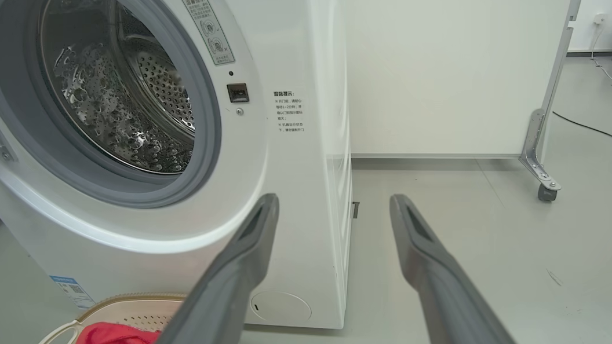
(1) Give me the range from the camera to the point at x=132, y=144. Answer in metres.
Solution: 0.681
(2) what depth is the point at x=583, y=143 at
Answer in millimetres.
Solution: 1084
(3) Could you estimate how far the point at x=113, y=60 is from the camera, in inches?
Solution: 28.5
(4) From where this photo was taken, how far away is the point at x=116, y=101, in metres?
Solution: 0.717
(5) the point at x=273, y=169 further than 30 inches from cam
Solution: No.
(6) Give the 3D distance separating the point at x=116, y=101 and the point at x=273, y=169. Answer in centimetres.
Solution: 57.9
